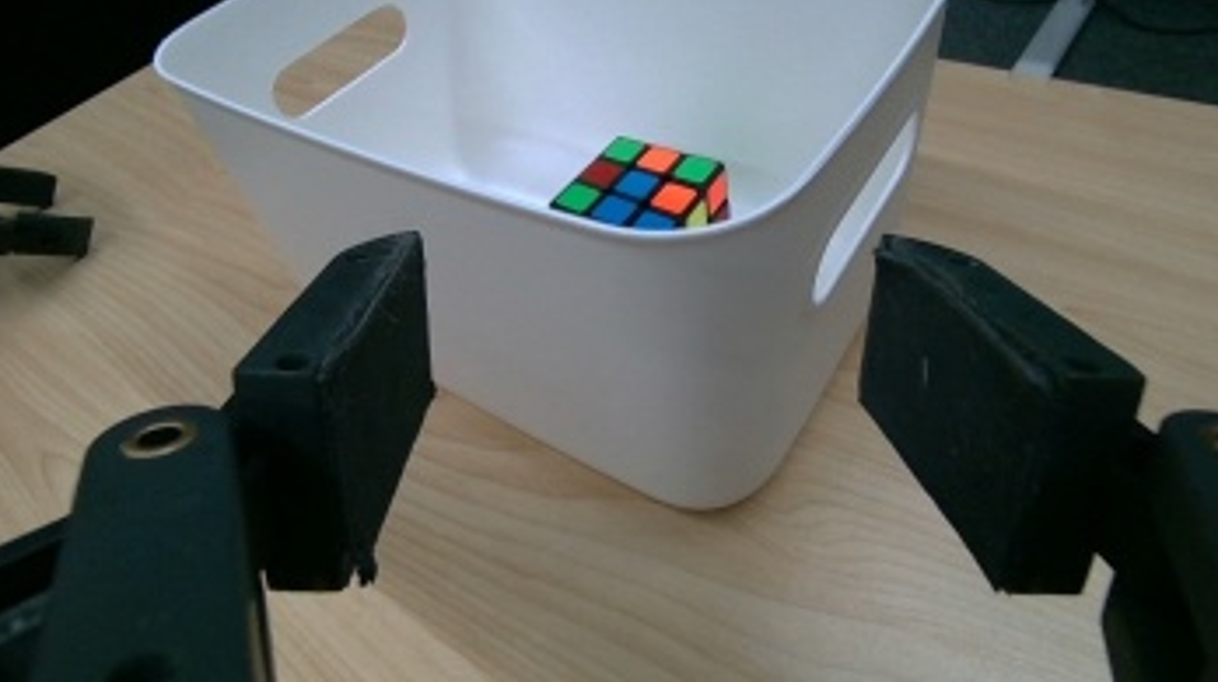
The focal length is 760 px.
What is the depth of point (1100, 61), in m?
1.50
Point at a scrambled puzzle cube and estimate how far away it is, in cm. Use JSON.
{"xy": [652, 187], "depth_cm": 31.7}
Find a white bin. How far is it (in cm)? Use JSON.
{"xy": [705, 26], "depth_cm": 33.8}
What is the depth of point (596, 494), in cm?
29.1
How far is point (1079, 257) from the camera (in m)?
0.34
